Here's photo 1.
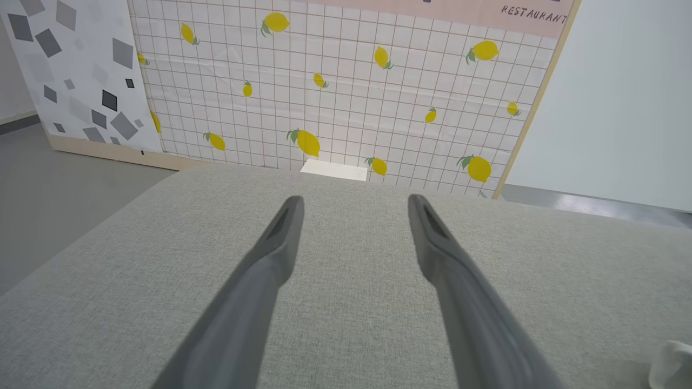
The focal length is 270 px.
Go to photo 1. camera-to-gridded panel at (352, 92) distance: 0.796 meters
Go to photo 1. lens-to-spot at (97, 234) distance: 0.279 meters
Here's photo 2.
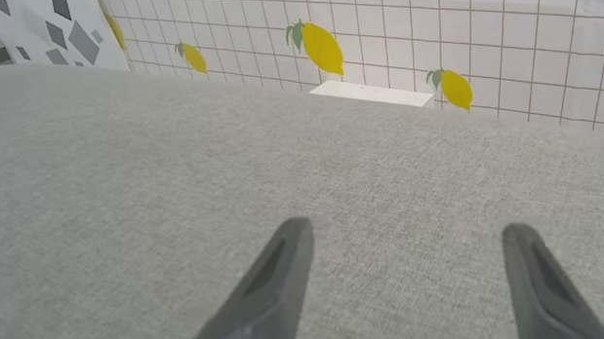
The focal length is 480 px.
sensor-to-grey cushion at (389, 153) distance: 0.208 meters
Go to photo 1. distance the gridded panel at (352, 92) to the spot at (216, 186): 0.551 meters
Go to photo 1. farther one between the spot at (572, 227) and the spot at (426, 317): the spot at (572, 227)
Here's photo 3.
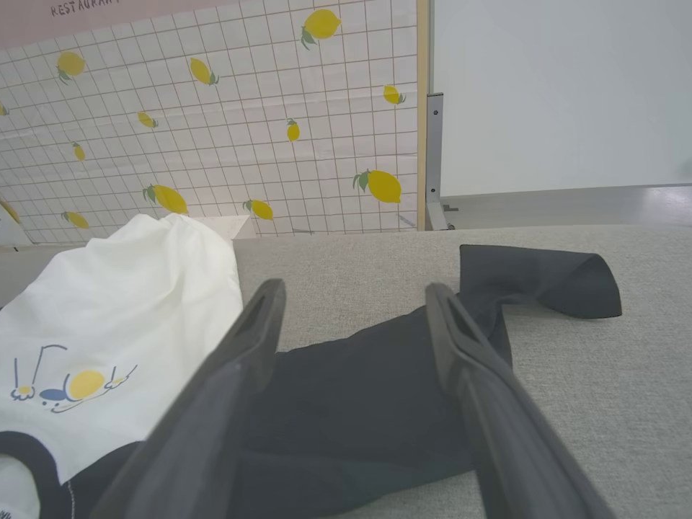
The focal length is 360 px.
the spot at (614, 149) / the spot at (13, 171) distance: 1.603 meters
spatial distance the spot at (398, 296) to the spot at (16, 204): 1.256 meters
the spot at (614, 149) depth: 0.886 meters
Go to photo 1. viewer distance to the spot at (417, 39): 0.706 meters
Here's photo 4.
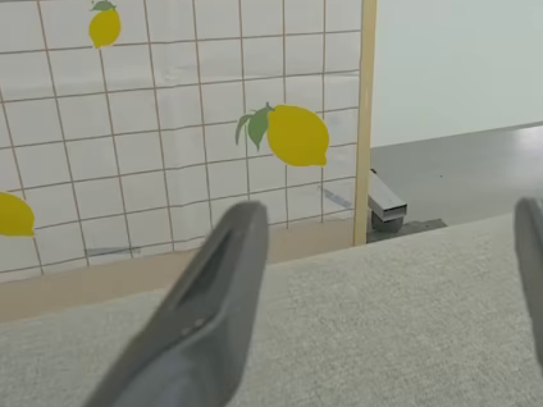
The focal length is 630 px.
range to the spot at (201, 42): 0.672 meters
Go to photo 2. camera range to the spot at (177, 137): 0.256 meters
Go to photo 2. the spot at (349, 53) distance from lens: 0.821 meters
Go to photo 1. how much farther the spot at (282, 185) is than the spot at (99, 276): 0.154 meters
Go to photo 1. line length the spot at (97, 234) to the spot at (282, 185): 0.213 meters
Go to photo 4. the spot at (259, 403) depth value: 0.206 meters
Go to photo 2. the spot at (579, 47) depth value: 0.592 meters
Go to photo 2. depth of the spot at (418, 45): 0.736 meters
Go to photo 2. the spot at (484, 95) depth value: 0.710 meters
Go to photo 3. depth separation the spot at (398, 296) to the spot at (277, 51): 0.394 meters
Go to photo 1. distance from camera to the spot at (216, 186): 0.366 meters
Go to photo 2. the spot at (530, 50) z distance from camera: 0.633 meters
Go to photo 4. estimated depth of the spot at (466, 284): 0.256 meters
